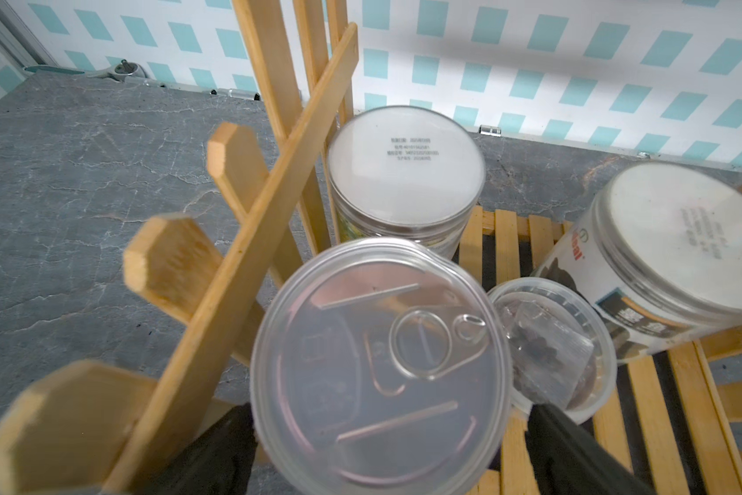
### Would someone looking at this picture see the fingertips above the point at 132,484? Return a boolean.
true

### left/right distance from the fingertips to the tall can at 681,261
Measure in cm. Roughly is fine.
right: 13 centimeters

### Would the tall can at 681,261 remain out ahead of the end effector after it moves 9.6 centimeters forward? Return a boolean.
false

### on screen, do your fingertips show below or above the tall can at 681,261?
below

